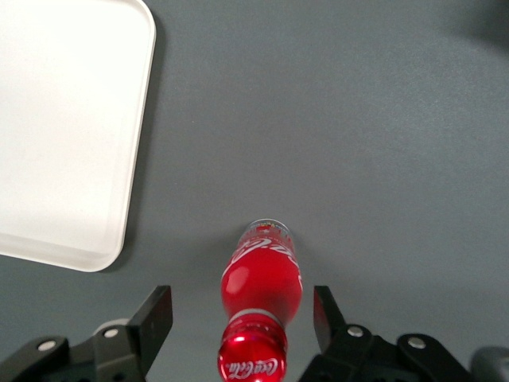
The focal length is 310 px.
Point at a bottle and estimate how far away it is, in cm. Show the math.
Position in the image: (260, 282)
Edge pixels: (222, 298), (299, 302)
Apparent size = sqrt((299 - 222)^2 + (302 - 298)^2) = 77 px
Physical size: about 4.5 cm
Distance = focal length * physical size / apparent size = 310 * 4.5 / 77 = 18.1 cm
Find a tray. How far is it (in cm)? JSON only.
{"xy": [76, 56], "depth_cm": 29.3}
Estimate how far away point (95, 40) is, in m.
0.291
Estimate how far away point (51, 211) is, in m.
0.307
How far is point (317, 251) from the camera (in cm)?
30.2
